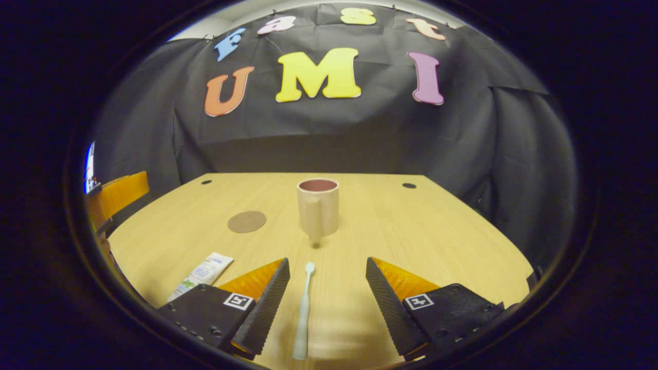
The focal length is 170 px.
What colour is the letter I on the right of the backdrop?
The letter I is purple.
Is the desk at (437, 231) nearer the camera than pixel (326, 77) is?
yes
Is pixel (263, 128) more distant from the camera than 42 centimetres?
yes
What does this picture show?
A fisheye view from a gripper shows a wooden table with a mug, a round coaster, a toothbrush and a tube, in front of a dark cloth with colourful letters on it.
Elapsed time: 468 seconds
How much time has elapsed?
468 seconds
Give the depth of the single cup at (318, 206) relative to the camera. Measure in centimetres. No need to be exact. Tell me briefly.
26 centimetres from the camera.
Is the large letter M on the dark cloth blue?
No, the letter M is yellow.
